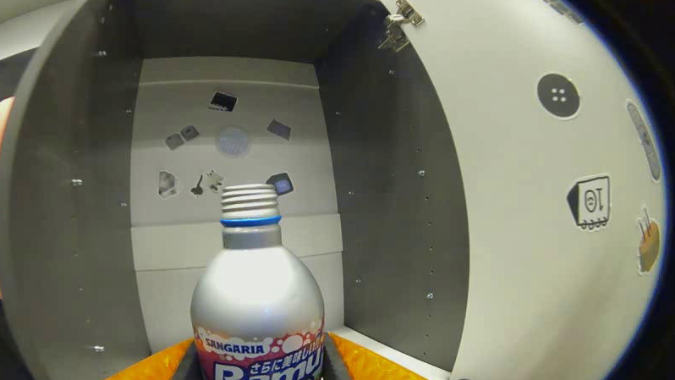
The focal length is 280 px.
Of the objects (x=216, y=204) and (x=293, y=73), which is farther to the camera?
(x=293, y=73)

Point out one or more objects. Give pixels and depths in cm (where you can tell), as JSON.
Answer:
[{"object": "cabinet door", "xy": [523, 230]}, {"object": "silver bottle", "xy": [258, 289], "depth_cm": 9.3}, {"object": "cabinet shelf", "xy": [396, 349], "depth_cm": 33.1}]

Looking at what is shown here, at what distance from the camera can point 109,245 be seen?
0.754 ft

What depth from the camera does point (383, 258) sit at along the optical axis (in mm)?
385

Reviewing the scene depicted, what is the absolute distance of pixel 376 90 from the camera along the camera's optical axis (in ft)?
1.273

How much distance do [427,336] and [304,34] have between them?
56.4 centimetres

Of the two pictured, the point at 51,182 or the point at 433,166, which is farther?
the point at 433,166

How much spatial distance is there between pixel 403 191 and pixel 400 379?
288mm

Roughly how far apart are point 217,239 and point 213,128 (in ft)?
0.722

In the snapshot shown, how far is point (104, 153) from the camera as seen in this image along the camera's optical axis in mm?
234

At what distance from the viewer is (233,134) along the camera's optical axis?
0.448m

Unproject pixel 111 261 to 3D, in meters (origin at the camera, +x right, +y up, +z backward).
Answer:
(-0.259, -0.091, -0.228)

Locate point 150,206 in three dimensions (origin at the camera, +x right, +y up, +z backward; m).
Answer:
(-0.285, -0.024, -0.351)

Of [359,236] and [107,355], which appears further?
[359,236]

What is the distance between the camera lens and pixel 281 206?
46.0cm

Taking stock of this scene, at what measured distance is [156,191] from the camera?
36.1 cm

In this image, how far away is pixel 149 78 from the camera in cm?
38.0

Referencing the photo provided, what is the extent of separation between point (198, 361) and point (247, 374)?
34 mm
